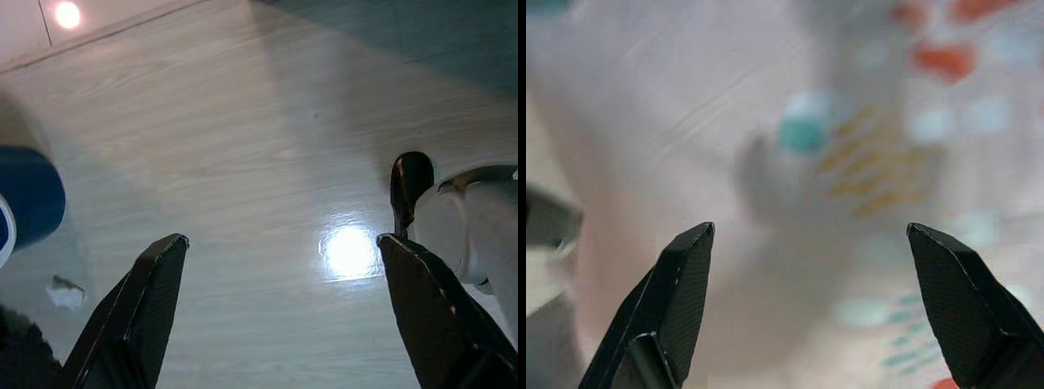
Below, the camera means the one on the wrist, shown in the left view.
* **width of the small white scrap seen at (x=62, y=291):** 0.086 meters
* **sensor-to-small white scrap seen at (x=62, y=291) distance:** 0.764 meters
